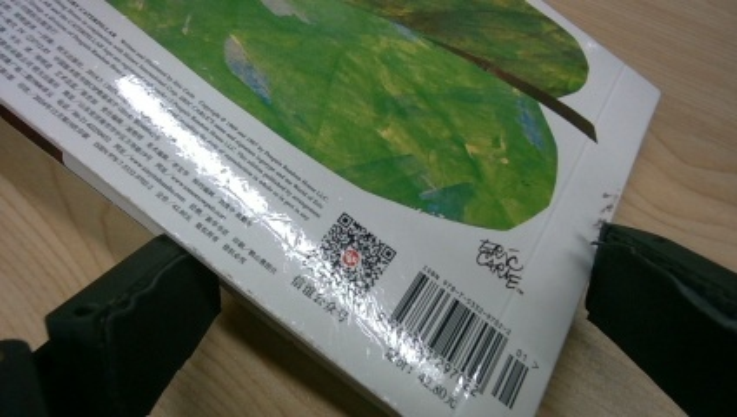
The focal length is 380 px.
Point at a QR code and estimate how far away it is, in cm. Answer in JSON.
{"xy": [357, 256], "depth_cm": 7.7}
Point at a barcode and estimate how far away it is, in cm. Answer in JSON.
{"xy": [440, 322], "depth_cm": 7.3}
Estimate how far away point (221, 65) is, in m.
0.090
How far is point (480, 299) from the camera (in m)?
0.076
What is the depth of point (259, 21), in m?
0.097
